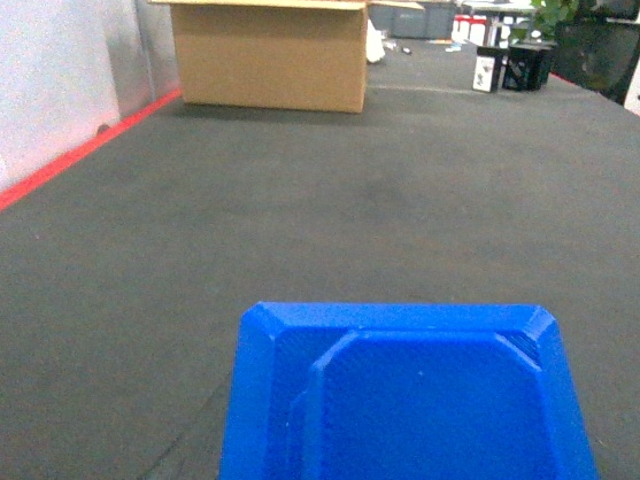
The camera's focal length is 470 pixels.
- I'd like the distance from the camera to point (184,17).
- 43.5 inches.
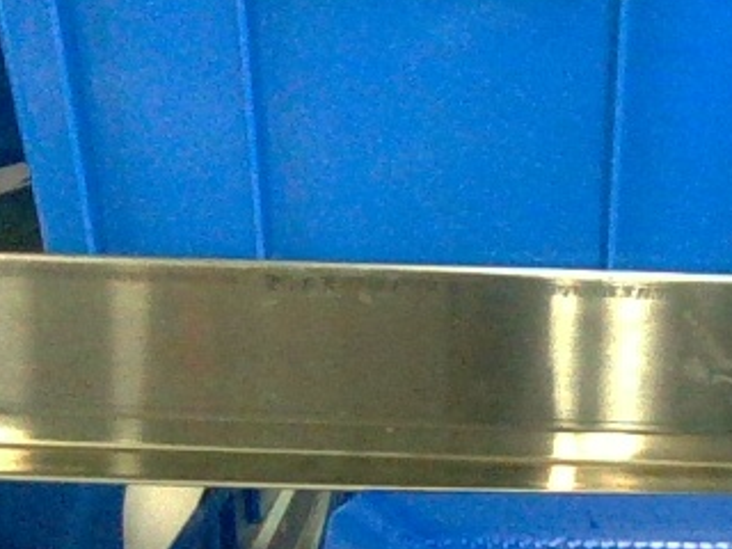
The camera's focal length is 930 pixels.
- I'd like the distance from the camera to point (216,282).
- 13.6 inches.
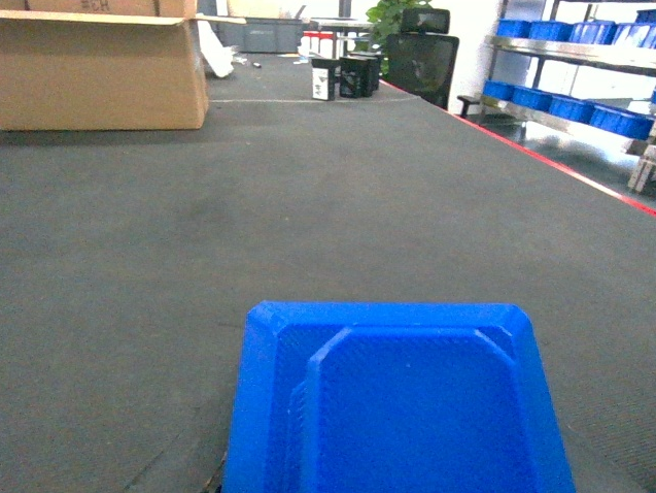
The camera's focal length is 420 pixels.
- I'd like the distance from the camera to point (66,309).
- 17.2 inches.
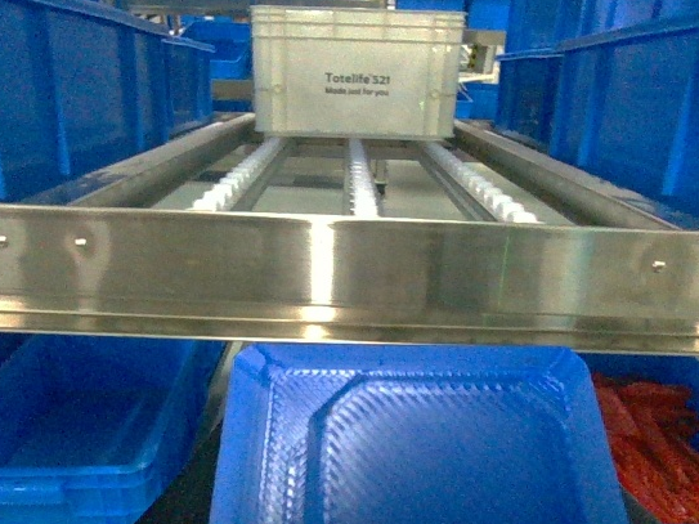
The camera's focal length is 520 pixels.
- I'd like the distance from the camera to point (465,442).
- 2.5 inches.
